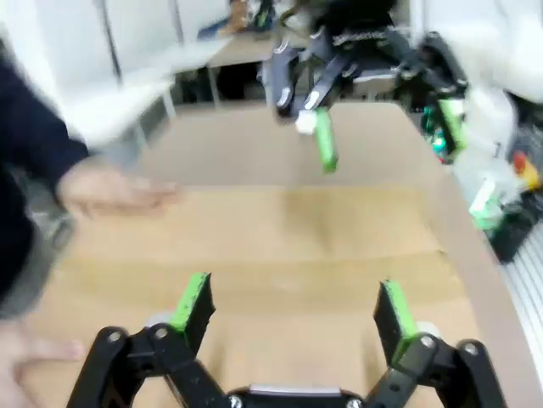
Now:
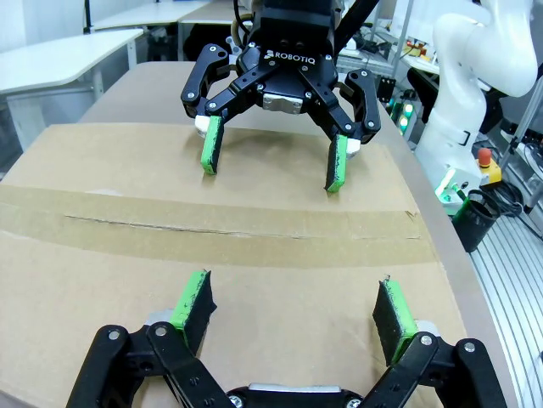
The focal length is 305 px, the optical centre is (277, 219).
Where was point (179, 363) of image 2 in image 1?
on the gripper
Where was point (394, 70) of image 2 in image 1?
hidden
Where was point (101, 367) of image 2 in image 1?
on the gripper
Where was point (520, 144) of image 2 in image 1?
out of view
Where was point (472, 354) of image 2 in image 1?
on the gripper
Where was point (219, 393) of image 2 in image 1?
on the gripper
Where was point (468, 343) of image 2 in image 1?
on the gripper
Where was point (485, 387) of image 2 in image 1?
on the gripper
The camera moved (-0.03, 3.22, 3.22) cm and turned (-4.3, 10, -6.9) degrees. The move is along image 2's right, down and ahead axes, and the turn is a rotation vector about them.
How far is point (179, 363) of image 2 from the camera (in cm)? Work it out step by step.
Match in image 1: it moves with the camera, so can't triangulate
Depth ≈ 7.5 cm
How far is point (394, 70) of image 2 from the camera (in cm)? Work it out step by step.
Match in image 1: hidden, so can't triangulate
Depth ≈ 168.1 cm
